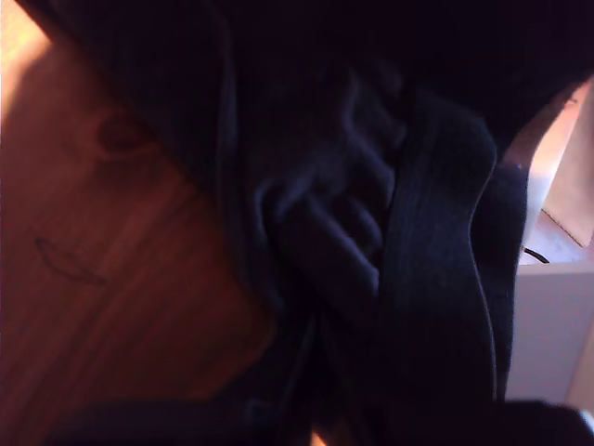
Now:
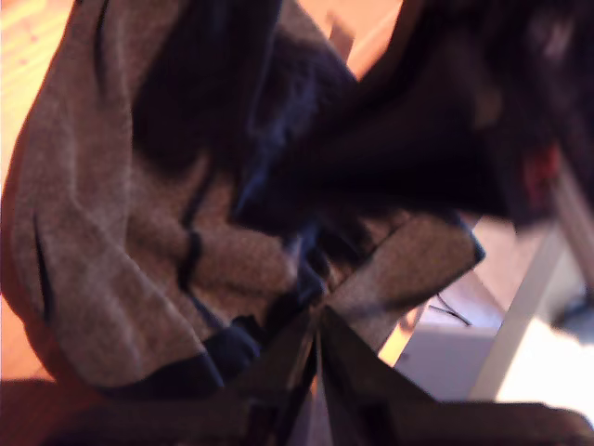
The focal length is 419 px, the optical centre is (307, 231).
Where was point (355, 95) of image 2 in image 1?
moved
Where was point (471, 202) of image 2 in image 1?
moved
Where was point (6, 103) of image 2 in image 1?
out of view
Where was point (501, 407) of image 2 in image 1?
on the gripper
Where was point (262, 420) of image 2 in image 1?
on the gripper
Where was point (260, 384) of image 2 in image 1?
on the gripper
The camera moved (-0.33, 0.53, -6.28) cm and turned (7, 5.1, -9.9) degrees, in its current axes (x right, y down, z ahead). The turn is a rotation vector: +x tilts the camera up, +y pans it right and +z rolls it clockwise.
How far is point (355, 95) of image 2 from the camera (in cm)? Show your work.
Match in image 1: it moved, so can't triangulate
Estimated depth ≈ 14.1 cm
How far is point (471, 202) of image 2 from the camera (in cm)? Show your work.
Match in image 1: it moved, so can't triangulate
Estimated depth ≈ 13.8 cm
